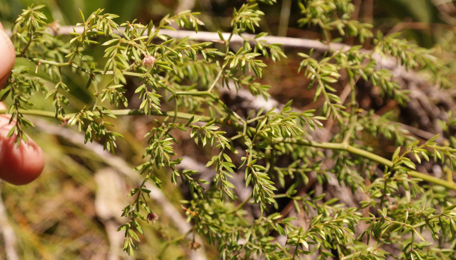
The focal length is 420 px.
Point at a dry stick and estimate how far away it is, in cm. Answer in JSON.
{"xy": [268, 38], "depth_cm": 16.4}
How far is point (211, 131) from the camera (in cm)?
9.5
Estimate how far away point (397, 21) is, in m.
0.19
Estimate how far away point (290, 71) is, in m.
0.19
